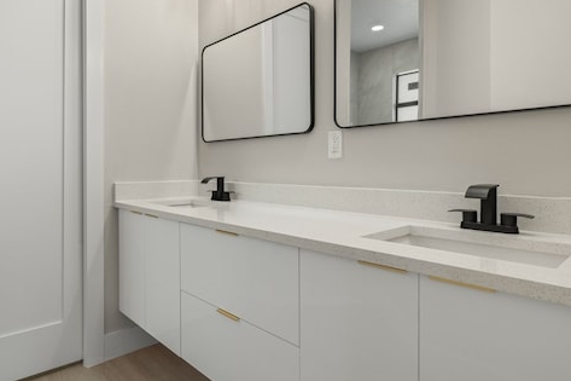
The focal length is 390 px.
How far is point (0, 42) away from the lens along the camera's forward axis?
5.33ft

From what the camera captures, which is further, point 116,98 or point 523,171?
point 116,98

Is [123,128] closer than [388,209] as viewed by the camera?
No

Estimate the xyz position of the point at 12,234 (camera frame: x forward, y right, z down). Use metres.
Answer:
(1.72, -1.26, 0.20)

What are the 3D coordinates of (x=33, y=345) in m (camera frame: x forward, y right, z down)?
(1.81, -1.20, 0.73)

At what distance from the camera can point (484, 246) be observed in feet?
3.81

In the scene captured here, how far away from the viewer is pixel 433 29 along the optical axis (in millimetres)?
1362

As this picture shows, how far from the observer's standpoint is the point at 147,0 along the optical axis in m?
2.08

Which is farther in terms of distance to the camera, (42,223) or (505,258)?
(42,223)

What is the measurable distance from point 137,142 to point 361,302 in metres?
1.59

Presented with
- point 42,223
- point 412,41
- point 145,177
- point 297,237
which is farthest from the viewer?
point 145,177

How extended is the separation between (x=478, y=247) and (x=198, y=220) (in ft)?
3.03

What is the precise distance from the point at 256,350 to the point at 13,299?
49.7 inches

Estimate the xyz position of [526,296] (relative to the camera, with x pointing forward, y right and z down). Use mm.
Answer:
(729, 419, 184)

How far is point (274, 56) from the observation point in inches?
74.8

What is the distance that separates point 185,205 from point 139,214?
36 cm

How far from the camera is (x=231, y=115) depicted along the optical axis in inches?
84.1

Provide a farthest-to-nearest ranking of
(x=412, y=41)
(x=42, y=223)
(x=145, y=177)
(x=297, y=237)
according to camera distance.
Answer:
1. (x=145, y=177)
2. (x=42, y=223)
3. (x=412, y=41)
4. (x=297, y=237)

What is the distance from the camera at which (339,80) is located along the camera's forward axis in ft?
5.40

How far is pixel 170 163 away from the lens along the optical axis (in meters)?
2.23

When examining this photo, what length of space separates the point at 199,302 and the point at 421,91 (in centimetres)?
113

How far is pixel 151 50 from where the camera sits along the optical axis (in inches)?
83.1

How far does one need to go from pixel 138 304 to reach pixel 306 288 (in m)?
1.14
